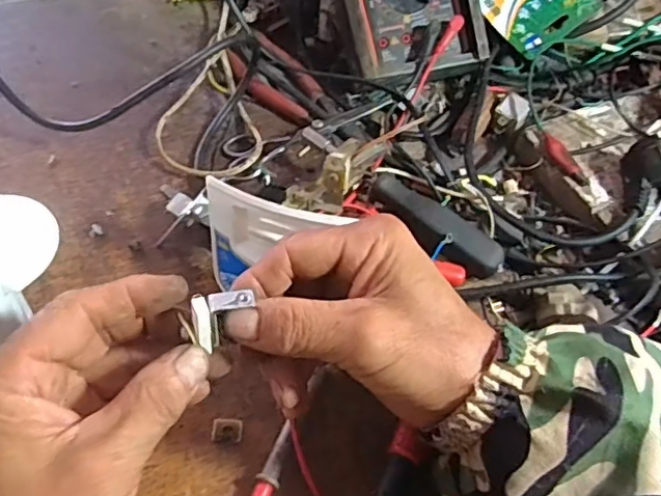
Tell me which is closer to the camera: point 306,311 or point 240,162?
point 306,311

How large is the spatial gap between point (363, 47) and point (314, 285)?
0.246 metres

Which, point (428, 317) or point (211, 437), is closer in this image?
point (428, 317)

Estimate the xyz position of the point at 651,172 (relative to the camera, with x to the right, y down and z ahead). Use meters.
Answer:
(0.220, -0.052, 0.409)

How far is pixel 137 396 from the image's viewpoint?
0.771 feet

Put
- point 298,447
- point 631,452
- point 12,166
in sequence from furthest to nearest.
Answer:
point 12,166 → point 298,447 → point 631,452

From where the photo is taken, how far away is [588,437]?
9.25 inches

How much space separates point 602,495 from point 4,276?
0.317 meters

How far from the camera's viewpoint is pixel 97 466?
0.698 ft

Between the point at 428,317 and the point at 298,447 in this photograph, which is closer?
the point at 428,317

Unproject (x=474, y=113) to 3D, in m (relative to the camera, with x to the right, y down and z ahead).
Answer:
(0.114, -0.107, 0.473)

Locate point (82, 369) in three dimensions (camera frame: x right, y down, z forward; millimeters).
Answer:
(-109, 54, 264)

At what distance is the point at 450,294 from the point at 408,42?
280mm

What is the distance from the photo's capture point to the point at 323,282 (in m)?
0.289

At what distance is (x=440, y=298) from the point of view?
0.260 m

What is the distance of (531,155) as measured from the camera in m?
0.458

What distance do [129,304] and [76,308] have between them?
0.068 feet

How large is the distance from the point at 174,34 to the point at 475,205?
12.05 inches

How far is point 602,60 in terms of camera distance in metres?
0.521

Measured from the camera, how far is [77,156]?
43.9 centimetres

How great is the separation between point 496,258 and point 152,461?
0.783ft

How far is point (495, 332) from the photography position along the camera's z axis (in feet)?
0.856

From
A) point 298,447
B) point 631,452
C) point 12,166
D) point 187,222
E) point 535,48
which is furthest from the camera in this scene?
point 535,48
